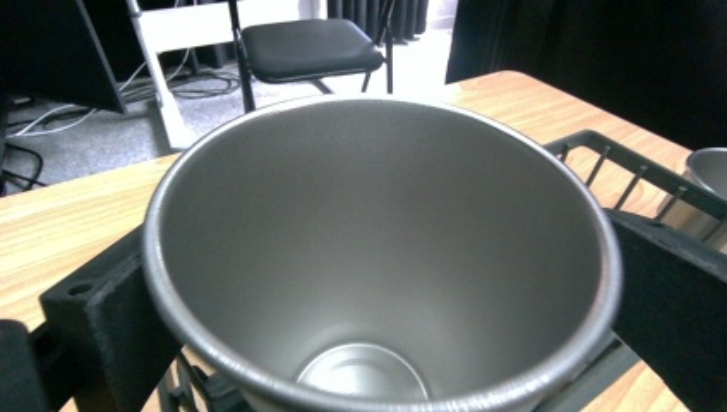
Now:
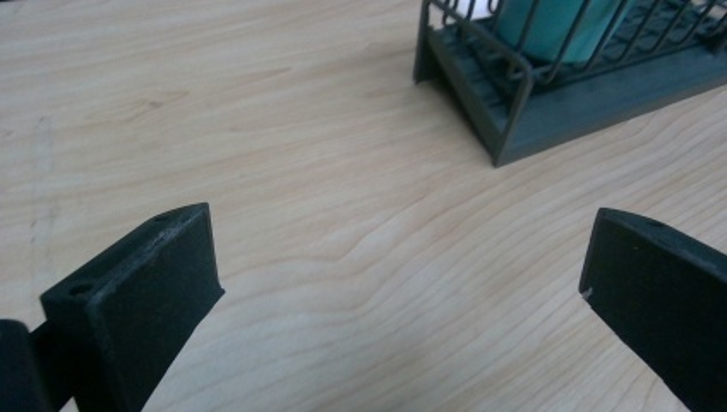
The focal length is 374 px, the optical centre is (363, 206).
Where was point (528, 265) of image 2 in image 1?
out of view
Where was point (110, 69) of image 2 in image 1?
out of view
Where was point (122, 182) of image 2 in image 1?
out of view
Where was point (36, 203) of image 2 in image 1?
out of view
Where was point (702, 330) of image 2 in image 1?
on the gripper
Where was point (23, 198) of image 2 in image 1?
out of view
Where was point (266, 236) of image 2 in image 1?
out of view
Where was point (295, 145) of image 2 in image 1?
out of view
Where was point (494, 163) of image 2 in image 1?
out of view
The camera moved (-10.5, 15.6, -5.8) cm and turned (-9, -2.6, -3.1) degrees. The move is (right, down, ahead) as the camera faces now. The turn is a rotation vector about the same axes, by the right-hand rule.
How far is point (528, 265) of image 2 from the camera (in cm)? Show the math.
In image 1: out of view, so can't triangulate
Depth by eye ~ 17.3 cm
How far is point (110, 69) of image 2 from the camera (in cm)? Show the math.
In image 1: out of view, so can't triangulate
Depth by eye ~ 26.1 cm
